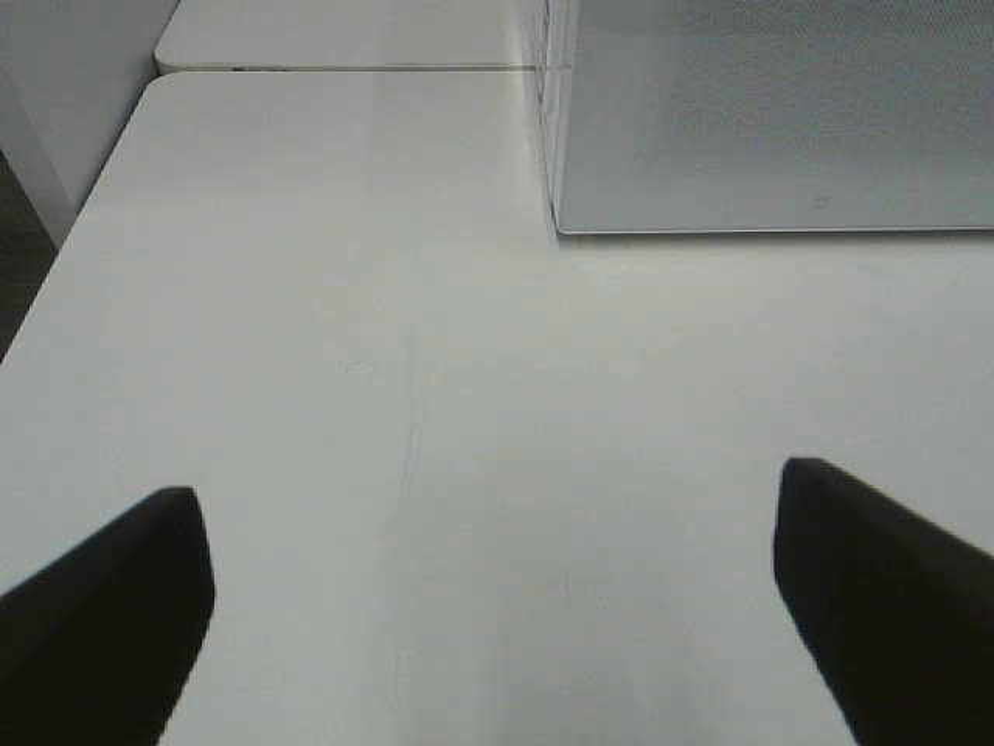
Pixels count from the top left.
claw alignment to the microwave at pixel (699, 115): right 13.1 cm, up 3.3 cm
